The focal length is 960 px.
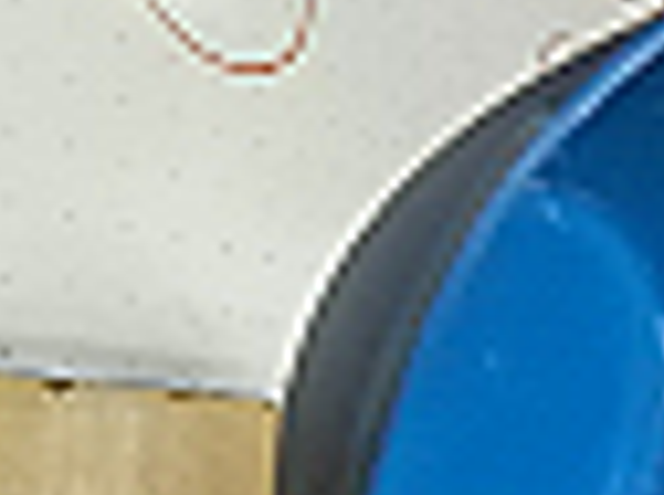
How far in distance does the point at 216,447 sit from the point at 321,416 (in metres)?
0.24

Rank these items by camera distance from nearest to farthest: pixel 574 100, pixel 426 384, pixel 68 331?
pixel 574 100 → pixel 426 384 → pixel 68 331

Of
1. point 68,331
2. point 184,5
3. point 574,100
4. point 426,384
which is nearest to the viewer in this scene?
point 574,100

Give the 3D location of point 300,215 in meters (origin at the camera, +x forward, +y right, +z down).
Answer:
(0.417, -0.014, -0.014)

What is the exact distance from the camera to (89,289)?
0.32 m

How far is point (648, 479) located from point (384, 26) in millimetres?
336

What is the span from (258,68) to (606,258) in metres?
0.25

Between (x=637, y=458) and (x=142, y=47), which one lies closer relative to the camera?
(x=637, y=458)

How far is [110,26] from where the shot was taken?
35.4 centimetres

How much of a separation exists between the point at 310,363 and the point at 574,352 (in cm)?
8.2

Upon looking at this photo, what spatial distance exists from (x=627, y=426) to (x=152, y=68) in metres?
0.23

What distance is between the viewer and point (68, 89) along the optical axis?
33.1cm

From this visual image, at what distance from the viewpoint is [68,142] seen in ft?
1.07

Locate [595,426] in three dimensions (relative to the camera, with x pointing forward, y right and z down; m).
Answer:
(0.201, 0.049, 0.034)

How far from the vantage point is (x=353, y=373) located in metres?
0.11

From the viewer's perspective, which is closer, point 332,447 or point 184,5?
point 332,447

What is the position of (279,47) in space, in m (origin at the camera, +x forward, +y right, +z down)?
(0.432, -0.024, -0.091)

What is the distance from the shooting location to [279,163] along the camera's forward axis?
0.41 meters

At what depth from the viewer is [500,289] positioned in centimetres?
18.3

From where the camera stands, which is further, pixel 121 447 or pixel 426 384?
pixel 121 447

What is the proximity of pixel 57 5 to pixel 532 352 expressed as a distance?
8.94 inches

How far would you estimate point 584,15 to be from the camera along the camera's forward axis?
70.4 cm

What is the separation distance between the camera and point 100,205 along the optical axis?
331mm
